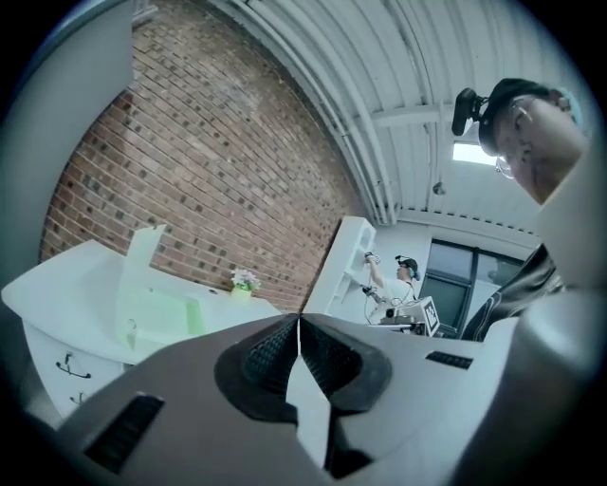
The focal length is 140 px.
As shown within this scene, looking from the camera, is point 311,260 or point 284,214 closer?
point 284,214

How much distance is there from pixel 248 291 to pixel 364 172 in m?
1.920

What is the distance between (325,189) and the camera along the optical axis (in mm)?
1478

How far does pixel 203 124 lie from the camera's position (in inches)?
23.20

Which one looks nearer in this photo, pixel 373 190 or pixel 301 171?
pixel 301 171

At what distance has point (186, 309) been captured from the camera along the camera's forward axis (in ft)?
1.438

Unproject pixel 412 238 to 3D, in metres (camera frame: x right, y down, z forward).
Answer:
(2.003, -0.062, 2.205)

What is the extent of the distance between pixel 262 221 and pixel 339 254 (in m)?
0.940

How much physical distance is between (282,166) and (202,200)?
64.0cm

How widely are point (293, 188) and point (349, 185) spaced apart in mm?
1044

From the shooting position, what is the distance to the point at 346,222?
1693 mm

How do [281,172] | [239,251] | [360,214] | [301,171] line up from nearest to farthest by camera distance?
[239,251] < [281,172] < [301,171] < [360,214]

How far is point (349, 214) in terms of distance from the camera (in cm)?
195.8

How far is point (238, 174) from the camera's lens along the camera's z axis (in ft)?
2.700

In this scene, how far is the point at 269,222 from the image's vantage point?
3.512ft

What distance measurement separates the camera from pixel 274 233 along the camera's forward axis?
112.2 cm

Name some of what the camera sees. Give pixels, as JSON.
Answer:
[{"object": "folder", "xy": [153, 311]}]

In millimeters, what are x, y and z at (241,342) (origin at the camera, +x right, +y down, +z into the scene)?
(-32, 54, 64)
